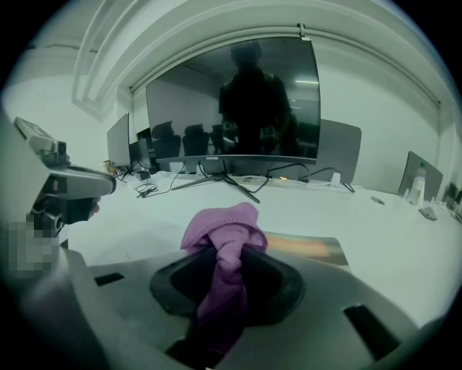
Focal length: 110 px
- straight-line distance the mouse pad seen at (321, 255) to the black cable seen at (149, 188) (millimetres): 584
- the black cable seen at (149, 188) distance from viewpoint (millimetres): 414
